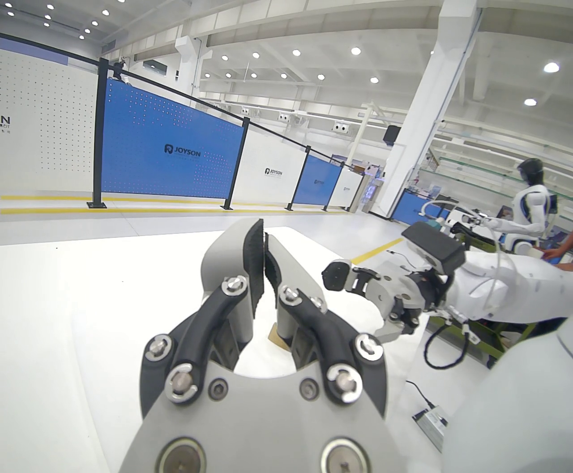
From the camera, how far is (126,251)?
17.88 inches

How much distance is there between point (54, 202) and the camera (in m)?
1.60

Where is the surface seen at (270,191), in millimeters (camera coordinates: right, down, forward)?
(-15, -760, 3431)

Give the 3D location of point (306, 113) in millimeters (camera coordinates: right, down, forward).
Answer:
(1023, -3562, 6007)

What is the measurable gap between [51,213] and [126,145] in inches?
31.45

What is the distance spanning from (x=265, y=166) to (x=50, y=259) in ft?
9.74

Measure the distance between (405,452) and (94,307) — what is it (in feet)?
3.99

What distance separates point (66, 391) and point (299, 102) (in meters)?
7.26

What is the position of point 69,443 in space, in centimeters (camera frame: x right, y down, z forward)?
(-18.3, 18.5, 16.6)

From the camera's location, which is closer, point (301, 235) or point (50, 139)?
point (301, 235)

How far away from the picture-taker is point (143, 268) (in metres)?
0.42

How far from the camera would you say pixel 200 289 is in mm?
421

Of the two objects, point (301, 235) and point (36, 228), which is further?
point (36, 228)

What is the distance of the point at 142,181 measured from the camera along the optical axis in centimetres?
203.9

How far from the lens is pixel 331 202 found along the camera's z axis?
16.234 feet

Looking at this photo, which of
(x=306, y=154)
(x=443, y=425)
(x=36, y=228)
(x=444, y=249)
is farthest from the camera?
(x=306, y=154)

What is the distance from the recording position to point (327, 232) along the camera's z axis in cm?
332.5

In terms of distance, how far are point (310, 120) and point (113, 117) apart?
5666 mm

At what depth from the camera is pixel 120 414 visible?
202 millimetres

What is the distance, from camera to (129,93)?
5.399 ft

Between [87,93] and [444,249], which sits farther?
[87,93]

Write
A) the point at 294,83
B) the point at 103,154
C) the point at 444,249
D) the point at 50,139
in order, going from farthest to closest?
the point at 294,83
the point at 103,154
the point at 50,139
the point at 444,249

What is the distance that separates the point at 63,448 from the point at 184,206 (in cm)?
248.4
